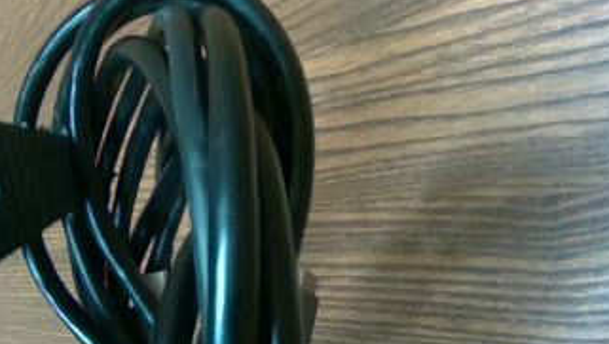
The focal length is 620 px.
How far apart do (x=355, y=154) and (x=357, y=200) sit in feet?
0.059

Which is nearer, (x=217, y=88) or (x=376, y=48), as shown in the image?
(x=217, y=88)

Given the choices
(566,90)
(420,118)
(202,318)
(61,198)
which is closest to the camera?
(202,318)

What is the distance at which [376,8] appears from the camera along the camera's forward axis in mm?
249

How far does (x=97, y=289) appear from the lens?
0.407ft

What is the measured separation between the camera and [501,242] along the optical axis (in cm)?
20.1

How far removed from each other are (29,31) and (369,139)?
34.4 cm

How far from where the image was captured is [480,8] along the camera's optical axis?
220mm

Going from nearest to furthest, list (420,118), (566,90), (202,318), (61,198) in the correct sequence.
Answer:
(202,318) → (61,198) → (566,90) → (420,118)

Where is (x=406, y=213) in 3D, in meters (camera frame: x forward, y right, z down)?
(0.225, 0.036, 0.015)

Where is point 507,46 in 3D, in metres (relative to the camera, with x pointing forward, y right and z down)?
(0.211, 0.067, -0.041)

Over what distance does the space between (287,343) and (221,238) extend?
14mm

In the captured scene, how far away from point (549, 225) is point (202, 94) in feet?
0.474

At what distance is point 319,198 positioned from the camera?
0.826 ft

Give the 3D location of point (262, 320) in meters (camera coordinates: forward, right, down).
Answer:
(0.072, -0.005, 0.017)

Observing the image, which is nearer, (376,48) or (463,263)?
(463,263)

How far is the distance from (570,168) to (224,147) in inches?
5.82

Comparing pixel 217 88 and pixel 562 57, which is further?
pixel 562 57

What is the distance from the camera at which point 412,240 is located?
222 millimetres

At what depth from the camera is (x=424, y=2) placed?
23.5 centimetres

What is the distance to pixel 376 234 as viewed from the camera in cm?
23.2

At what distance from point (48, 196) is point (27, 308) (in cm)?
33.2

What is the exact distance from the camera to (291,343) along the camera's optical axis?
0.071 m
